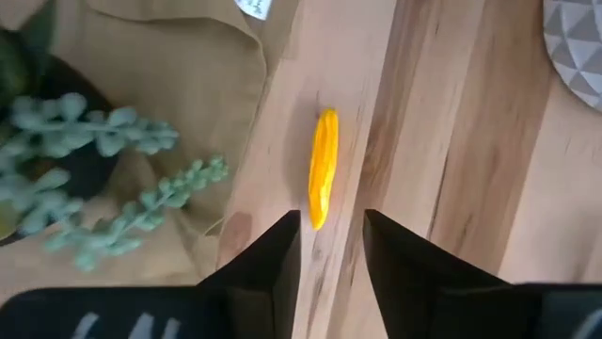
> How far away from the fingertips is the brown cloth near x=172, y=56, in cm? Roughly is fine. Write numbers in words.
Thirteen centimetres
